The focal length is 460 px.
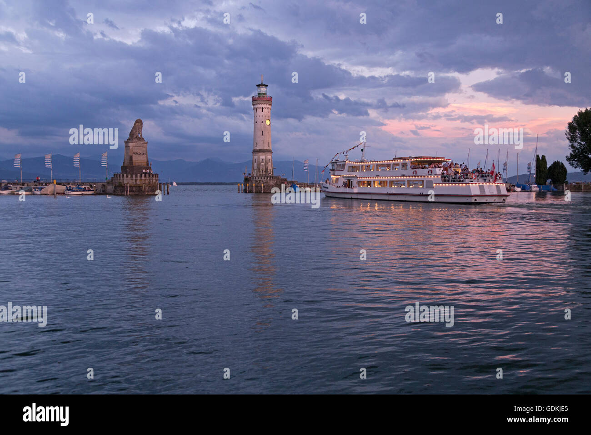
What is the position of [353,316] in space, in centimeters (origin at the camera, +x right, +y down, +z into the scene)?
(163, 274, 1284)

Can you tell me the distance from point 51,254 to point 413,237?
74.1 feet

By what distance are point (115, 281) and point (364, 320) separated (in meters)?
10.3

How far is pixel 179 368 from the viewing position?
30.4 ft

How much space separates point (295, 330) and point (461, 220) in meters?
39.3

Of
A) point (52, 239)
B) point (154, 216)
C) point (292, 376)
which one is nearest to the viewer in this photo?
point (292, 376)

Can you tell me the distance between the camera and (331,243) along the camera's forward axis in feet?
95.5

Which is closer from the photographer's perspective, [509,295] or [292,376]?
[292,376]

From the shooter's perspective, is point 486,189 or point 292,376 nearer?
point 292,376

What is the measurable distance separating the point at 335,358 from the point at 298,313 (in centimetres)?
356

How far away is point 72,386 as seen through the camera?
8.52 meters

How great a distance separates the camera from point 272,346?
1052 centimetres

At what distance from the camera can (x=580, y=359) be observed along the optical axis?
9750mm

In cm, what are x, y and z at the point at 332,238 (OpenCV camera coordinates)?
(256, 143, 3186)

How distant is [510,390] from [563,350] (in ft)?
8.97

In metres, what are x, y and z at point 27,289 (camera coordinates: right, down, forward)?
(-9.52, 2.56, 16.38)

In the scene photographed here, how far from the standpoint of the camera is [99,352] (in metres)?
10.2

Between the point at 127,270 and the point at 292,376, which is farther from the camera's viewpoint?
the point at 127,270

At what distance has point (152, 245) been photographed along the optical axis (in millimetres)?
27812

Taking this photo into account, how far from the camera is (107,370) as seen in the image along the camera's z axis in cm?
920

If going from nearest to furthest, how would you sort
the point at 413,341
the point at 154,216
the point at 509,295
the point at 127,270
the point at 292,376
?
the point at 292,376 < the point at 413,341 < the point at 509,295 < the point at 127,270 < the point at 154,216

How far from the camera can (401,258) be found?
2320 cm
